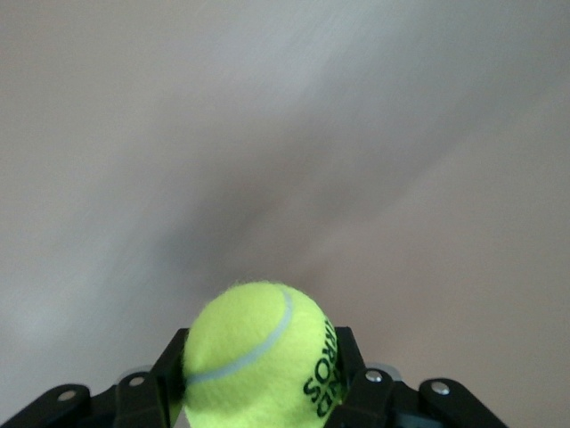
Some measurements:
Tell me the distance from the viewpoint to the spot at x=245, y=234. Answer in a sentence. The spot at x=245, y=234 is at a depth of 10 in.
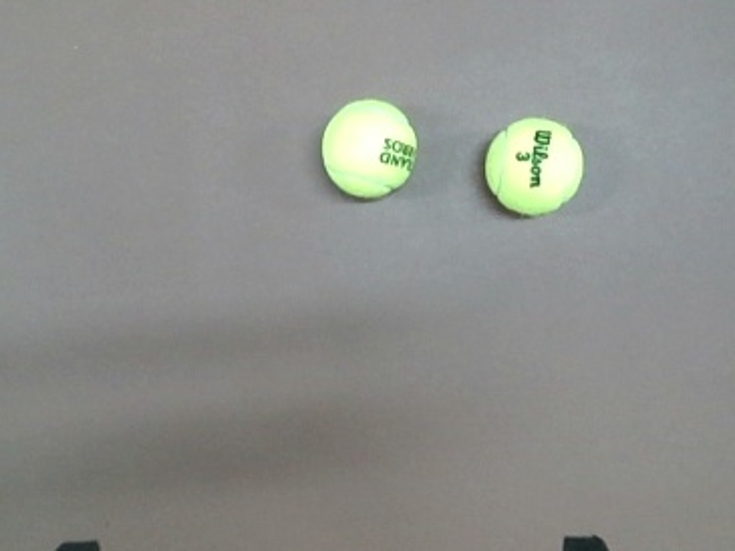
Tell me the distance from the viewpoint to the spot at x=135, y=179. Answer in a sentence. The spot at x=135, y=179 is at a depth of 24 in.
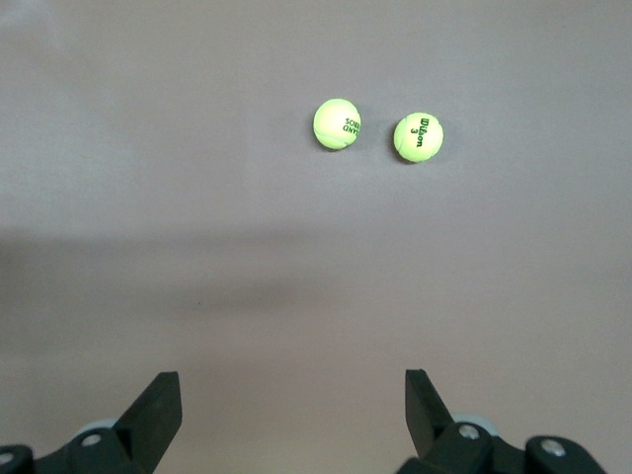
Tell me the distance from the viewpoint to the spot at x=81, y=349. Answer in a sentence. The spot at x=81, y=349 is at a depth of 25 in.
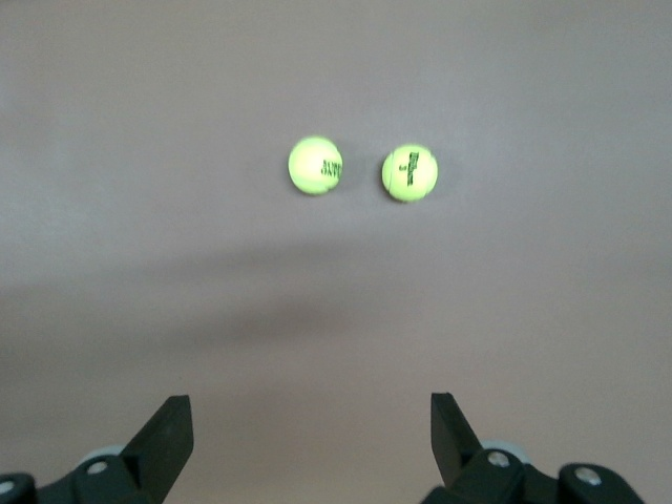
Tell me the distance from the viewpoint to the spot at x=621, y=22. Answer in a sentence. The spot at x=621, y=22 is at a depth of 20 in.
